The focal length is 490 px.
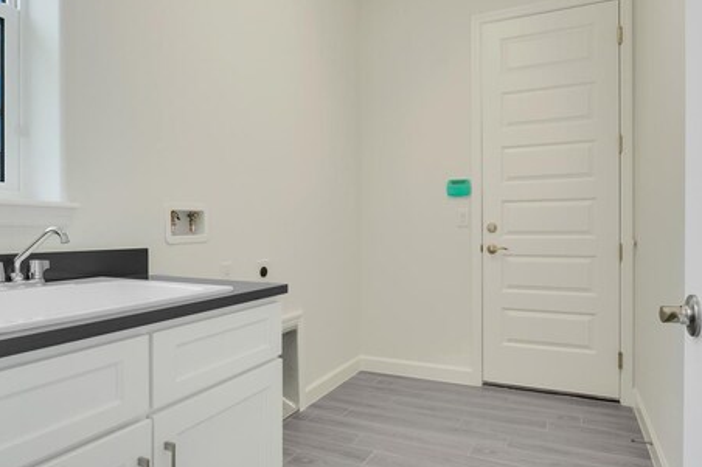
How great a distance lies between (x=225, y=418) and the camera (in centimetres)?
123

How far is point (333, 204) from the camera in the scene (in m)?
3.08

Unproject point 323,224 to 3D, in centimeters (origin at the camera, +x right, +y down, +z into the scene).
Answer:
(-17, -6, 296)

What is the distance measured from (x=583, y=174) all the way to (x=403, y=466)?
191 centimetres

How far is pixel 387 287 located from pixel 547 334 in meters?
1.05

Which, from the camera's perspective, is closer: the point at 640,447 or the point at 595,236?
the point at 640,447

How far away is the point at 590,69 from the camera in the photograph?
2.82m

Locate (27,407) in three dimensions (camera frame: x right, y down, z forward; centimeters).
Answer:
(-53, 29, 78)

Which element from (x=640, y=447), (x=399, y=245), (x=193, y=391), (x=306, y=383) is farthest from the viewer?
(x=399, y=245)

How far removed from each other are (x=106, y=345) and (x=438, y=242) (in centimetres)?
251

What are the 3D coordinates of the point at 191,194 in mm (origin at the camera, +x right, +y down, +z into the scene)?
(-644, -156, 1957)

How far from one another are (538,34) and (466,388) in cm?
220

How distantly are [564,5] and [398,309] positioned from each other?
2.12 m

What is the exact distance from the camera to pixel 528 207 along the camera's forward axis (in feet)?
9.69

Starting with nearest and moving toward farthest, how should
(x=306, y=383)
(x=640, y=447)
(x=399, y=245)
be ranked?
(x=640, y=447) → (x=306, y=383) → (x=399, y=245)

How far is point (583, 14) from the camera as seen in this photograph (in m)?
2.85

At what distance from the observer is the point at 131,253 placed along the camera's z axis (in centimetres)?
163

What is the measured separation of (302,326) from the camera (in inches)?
105

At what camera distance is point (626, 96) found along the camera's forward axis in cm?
272

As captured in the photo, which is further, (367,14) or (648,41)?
(367,14)

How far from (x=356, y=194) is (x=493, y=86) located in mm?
1120

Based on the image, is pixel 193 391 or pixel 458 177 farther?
pixel 458 177

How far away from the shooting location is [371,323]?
3.40m
